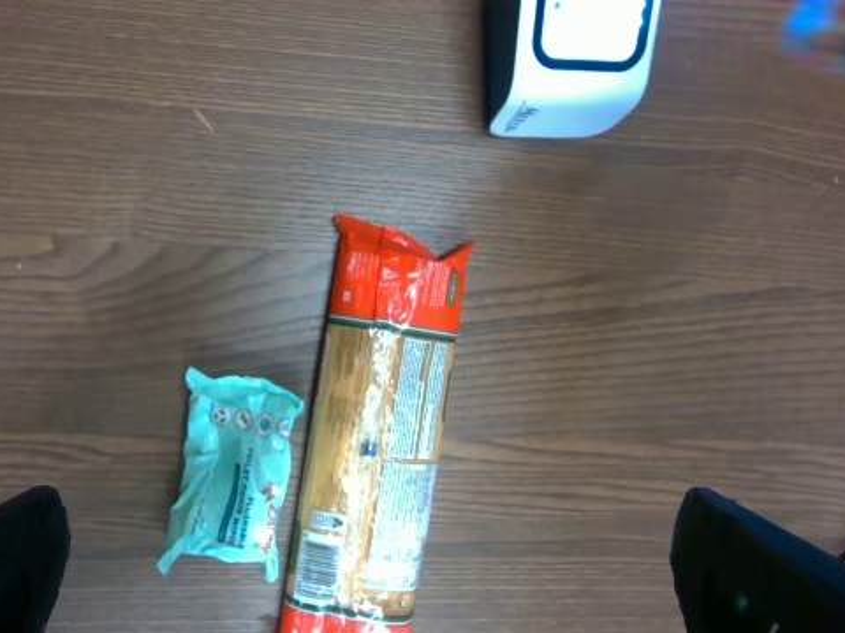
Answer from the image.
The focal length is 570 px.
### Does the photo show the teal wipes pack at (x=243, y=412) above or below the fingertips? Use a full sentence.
In the photo, the teal wipes pack at (x=243, y=412) is above the fingertips.

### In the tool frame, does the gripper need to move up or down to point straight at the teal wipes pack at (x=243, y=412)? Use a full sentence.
In the end effector's frame, the vertical direction toward the teal wipes pack at (x=243, y=412) is down.

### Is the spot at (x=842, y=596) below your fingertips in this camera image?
Yes.

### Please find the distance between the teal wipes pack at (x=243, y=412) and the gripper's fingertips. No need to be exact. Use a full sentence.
The straight-line distance between the gripper tips and the teal wipes pack is 11 inches.

